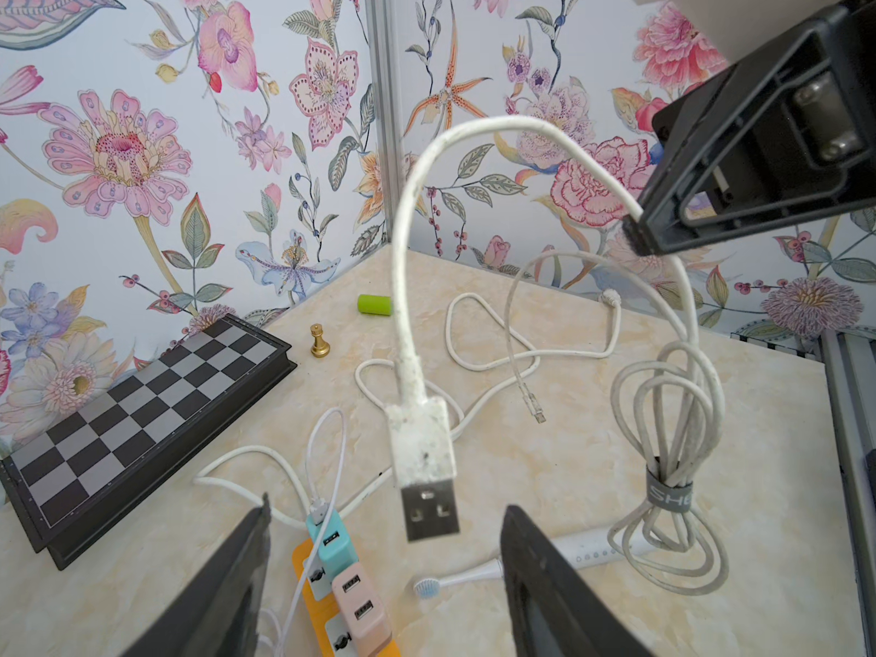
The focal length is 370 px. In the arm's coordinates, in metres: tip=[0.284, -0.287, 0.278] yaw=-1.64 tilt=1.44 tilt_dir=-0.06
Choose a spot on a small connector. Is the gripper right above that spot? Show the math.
Small connector: at (431, 509)
Going straight down, the gripper lands at: (388, 528)
Gap right in the picture: about 0.011 m
Gap up in the picture: about -0.010 m (as if seen from straight overhead; perspective puts the point's pixel above the landing spot)
Picture right, in the arm's axes = (cos(yaw), sin(yaw)) = (cos(-1.64), sin(-1.64)) = (-0.069, -0.998)
Picture up, in the arm's axes = (-sin(yaw), cos(yaw)) = (0.998, -0.069)
Move = gap right * picture right + gap up * picture up = 0.011 * (-0.069, -0.998) + (-0.010) * (0.998, -0.069) = (-0.011, -0.010) m
Goal = tip + move = (0.284, -0.287) + (-0.011, -0.010) = (0.273, -0.297) m
Length of the move = sqrt((-0.011)^2 + (-0.010)^2) = 0.015 m
Lined up (within 0.02 m)? 0.015 < 0.02, so yes
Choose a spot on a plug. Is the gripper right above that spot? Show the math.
Plug: at (357, 598)
Going straight down, the gripper lands at: (388, 528)
Gap right in the picture: about -0.039 m
Gap up in the picture: about 0.056 m (as if seen from straight overhead; perspective puts the point's pixel below the landing spot)
Picture right, in the arm's axes = (cos(yaw), sin(yaw)) = (cos(-1.64), sin(-1.64)) = (-0.069, -0.998)
Picture up, in the arm's axes = (-sin(yaw), cos(yaw)) = (0.998, -0.069)
Move = gap right * picture right + gap up * picture up = -0.039 * (-0.069, -0.998) + 0.056 * (0.998, -0.069) = (0.059, 0.035) m
Goal = tip + move = (0.284, -0.287) + (0.059, 0.035) = (0.343, -0.252) m
Length of the move = sqrt(0.059^2 + 0.035^2) = 0.069 m
Lined up (within 0.02 m)? 0.069 >= 0.02, so no
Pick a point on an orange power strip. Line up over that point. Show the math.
Orange power strip: at (328, 623)
Going straight down, the gripper lands at: (388, 528)
Gap right in the picture: about -0.067 m
Gap up in the picture: about 0.058 m (as if seen from straight overhead; perspective puts the point's pixel below the landing spot)
Picture right, in the arm's axes = (cos(yaw), sin(yaw)) = (cos(-1.64), sin(-1.64)) = (-0.069, -0.998)
Picture up, in the arm's axes = (-sin(yaw), cos(yaw)) = (0.998, -0.069)
Move = gap right * picture right + gap up * picture up = -0.067 * (-0.069, -0.998) + 0.058 * (0.998, -0.069) = (0.063, 0.063) m
Goal = tip + move = (0.284, -0.287) + (0.063, 0.063) = (0.347, -0.224) m
Length of the move = sqrt(0.063^2 + 0.063^2) = 0.089 m
Lined up to begin with (within 0.02 m)? 0.089 >= 0.02, so no
